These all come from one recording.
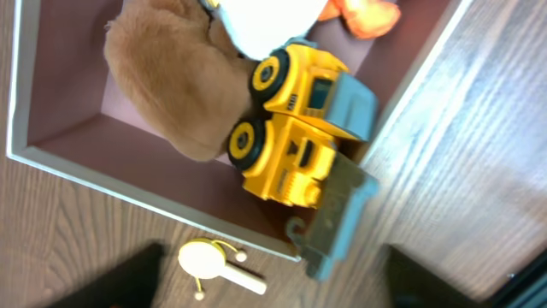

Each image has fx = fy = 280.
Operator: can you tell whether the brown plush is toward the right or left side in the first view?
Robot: Left
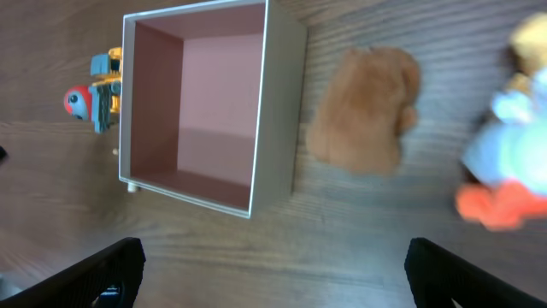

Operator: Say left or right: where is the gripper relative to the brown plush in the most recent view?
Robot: Left
